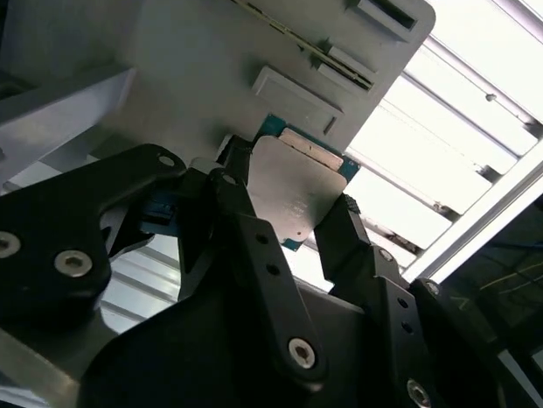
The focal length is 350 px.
By what amount is the spot at pixel column 456, row 194 deeper than the spot at pixel column 523, row 397? No need to be exact. Tell me briefly.
About 17 centimetres.
Compute the depth of the spot at pixel column 540, row 270 in camera coordinates. No need to be exact. Answer in a sentence.
That's 128 centimetres.
Can you tell how far the spot at pixel column 404, row 299 is from the camera? No need to be exact. Tell me briefly.
Depth: 10 centimetres.
